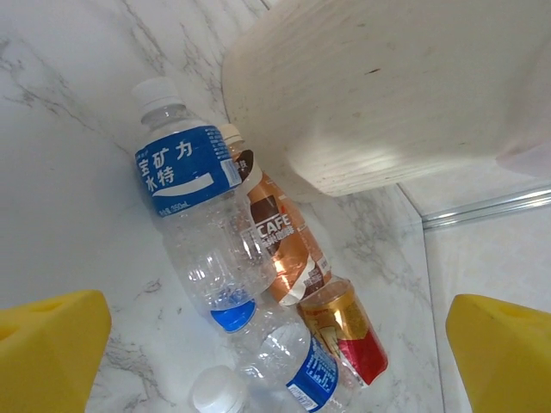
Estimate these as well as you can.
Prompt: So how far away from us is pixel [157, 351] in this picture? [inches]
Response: 8.7

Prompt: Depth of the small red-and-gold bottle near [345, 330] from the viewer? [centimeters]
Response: 31.7

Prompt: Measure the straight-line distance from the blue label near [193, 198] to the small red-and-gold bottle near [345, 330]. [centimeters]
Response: 20.1

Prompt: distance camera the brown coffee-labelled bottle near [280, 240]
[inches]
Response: 10.8

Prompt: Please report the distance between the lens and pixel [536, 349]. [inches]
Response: 2.6

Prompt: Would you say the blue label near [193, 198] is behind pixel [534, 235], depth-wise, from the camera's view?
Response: Nope

